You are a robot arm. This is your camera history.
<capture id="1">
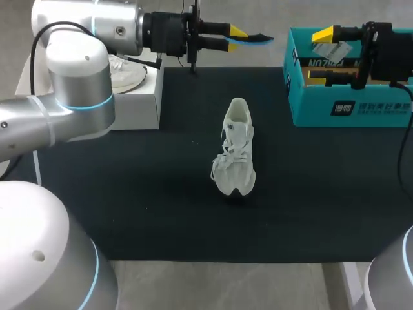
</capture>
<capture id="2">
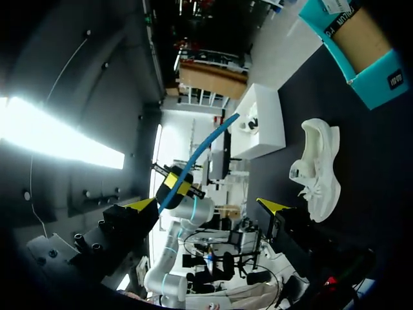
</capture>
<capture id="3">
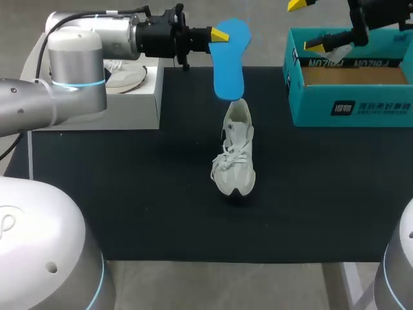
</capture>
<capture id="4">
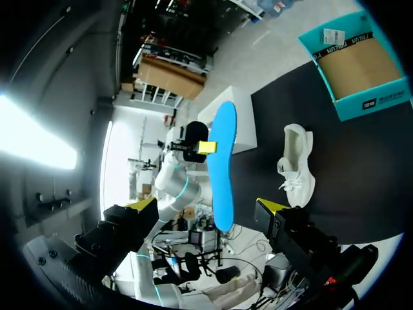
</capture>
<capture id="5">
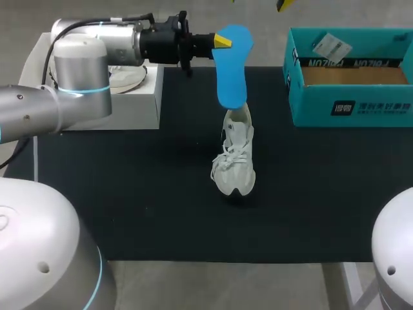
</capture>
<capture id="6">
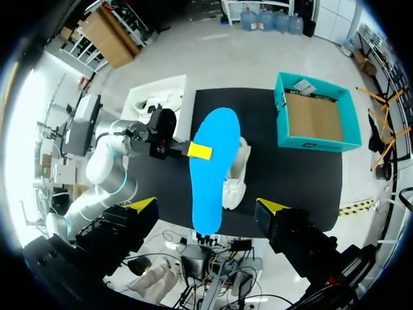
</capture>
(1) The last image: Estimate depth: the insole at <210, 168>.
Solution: approximately 0.23 m
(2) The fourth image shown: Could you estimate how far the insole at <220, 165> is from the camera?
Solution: approximately 0.25 m
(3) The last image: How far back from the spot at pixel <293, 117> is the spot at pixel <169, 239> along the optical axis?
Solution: approximately 0.83 m
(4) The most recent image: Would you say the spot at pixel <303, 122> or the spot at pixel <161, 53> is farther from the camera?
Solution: the spot at pixel <161, 53>
